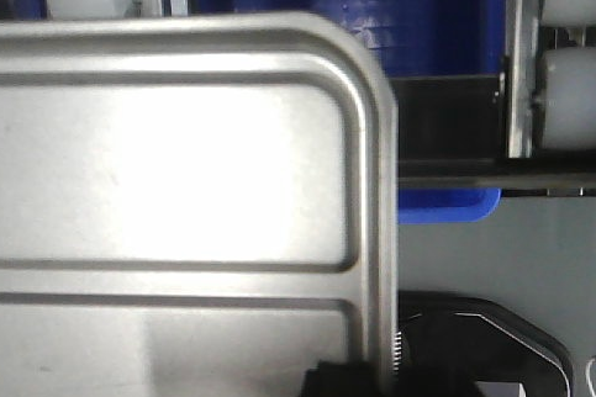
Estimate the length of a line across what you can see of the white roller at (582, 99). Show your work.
Actual size ≈ 3.0 cm
Edge pixels: (582, 150), (584, 48)
Size in the image = √((584 − 582)² + (150 − 48)²) = 102 px
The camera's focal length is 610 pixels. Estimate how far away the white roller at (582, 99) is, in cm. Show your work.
Distance from the camera = focal length × actual size / size in the image = 610 × 3.0 / 102 = 17.9 cm
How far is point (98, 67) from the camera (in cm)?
12.2
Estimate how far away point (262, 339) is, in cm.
13.4
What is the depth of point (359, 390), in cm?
10.5
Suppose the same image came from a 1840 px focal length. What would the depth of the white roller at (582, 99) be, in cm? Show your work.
Distance from the camera = focal length × actual size / size in the image = 1840 × 3.0 / 102 = 54.1 cm
